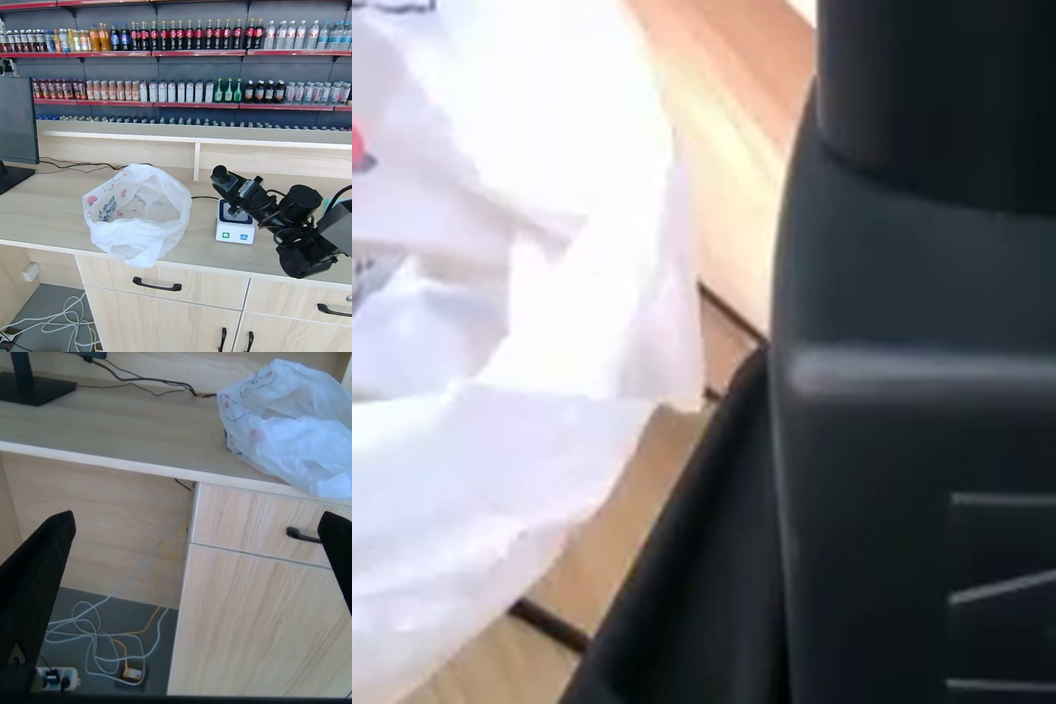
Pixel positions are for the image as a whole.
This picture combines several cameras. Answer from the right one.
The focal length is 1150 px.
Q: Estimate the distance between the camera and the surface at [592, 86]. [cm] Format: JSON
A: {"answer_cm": 32.9}
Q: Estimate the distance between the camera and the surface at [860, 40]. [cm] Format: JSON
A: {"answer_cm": 7.0}
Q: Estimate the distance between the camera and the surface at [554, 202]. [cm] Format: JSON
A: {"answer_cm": 35.6}
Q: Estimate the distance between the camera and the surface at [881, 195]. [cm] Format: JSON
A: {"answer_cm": 7.1}
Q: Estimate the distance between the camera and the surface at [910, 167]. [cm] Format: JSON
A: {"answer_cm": 7.0}
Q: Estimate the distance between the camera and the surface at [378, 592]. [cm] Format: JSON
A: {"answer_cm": 20.7}
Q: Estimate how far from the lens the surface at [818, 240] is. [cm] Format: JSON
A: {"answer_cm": 6.9}
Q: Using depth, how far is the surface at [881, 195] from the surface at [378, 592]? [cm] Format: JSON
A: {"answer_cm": 15.9}
